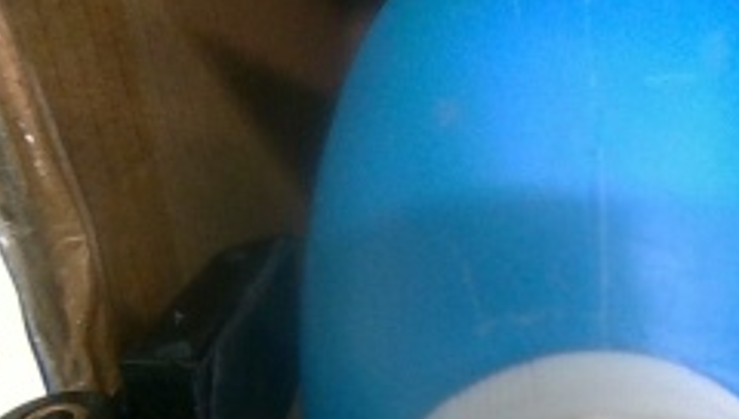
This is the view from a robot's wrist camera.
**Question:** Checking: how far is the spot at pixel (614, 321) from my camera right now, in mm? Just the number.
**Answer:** 63

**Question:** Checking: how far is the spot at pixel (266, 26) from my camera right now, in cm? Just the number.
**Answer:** 13.8

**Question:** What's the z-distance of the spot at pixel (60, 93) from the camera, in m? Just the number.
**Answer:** 0.073

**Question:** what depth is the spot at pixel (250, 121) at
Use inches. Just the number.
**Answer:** 4.5

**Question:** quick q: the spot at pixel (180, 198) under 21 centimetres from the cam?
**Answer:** Yes.

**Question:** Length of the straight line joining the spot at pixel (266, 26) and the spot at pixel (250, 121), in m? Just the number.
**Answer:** 0.031

